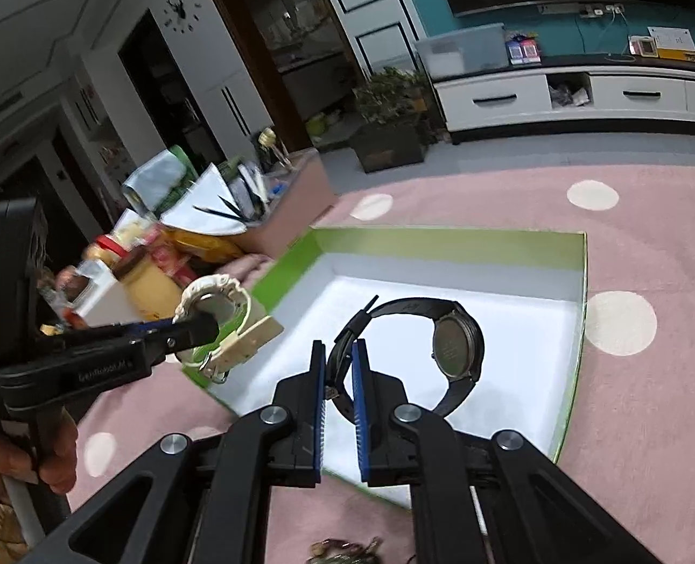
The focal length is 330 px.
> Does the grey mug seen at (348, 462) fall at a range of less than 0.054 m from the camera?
I can't see the grey mug here.
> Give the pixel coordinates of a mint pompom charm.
I'd need a view that shows the mint pompom charm, and this one doesn't.
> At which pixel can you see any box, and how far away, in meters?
(575, 390), 0.12 m
